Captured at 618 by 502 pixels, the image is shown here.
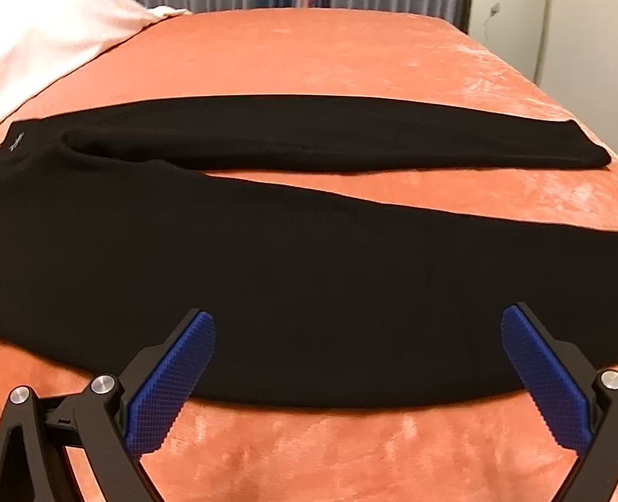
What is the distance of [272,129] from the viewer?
14.16 inches

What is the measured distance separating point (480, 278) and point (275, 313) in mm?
140

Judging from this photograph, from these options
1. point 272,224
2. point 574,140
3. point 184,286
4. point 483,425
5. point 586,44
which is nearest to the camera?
point 483,425

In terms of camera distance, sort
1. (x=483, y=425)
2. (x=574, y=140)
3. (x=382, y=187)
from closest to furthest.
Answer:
(x=483, y=425)
(x=382, y=187)
(x=574, y=140)

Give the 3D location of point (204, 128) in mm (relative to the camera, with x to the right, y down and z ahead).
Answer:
(-116, -128, 355)

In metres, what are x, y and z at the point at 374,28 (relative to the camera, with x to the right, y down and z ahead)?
(0.184, -0.664, 0.897)

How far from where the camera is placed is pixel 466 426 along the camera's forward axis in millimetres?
161

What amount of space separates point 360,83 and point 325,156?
0.869 feet

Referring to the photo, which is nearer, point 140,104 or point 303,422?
point 303,422

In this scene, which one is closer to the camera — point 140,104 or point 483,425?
point 483,425

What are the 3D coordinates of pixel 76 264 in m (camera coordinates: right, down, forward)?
(-0.186, 0.017, 0.237)

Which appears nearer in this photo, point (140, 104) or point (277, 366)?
point (277, 366)

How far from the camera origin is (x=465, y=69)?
23.63 inches

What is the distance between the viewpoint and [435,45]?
2.481 ft

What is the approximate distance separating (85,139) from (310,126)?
0.262 meters

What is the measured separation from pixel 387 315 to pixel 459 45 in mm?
908

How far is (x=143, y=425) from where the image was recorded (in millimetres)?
71

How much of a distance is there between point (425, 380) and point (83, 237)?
0.909ft

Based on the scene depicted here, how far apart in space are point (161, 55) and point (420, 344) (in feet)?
2.841

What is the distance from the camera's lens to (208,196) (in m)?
0.289

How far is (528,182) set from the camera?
0.312 m

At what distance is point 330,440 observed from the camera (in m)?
0.163

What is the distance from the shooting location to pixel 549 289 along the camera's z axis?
213 millimetres
